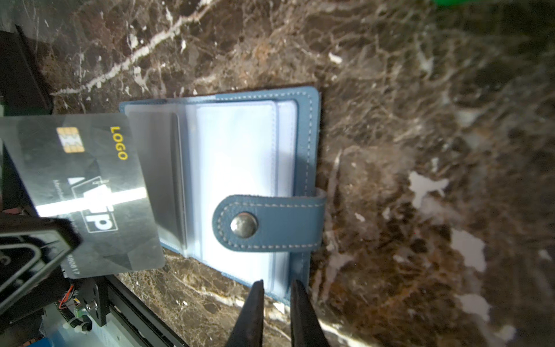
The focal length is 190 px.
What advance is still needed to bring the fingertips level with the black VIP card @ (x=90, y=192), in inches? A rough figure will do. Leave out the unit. 1
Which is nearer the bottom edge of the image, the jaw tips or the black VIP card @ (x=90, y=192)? The jaw tips.
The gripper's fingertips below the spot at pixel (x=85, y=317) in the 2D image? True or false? False.
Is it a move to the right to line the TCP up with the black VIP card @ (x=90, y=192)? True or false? False.
